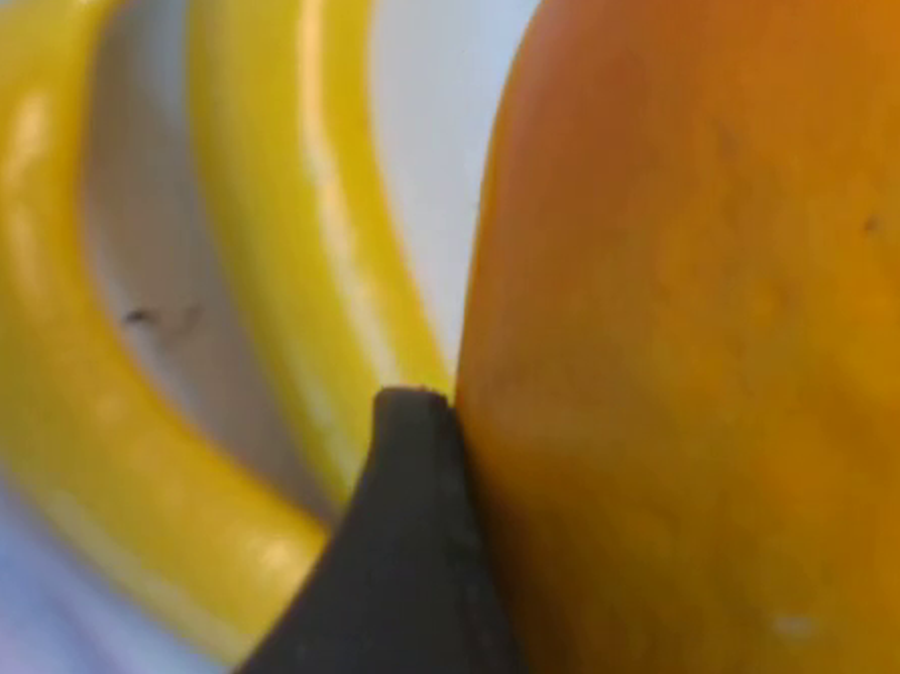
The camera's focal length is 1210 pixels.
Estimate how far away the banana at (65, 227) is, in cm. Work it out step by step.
Actual size ≈ 12.8 cm
Edge pixels: (4, 2), (173, 625)
Apparent size = √((173 - 4)² + (625 - 2)²) = 646 px
Depth = focal length · actual size / apparent size = 1210 · 12.8 / 646 = 24.0 cm
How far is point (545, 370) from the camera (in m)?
0.091
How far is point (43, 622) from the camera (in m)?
0.270
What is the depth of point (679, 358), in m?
0.083
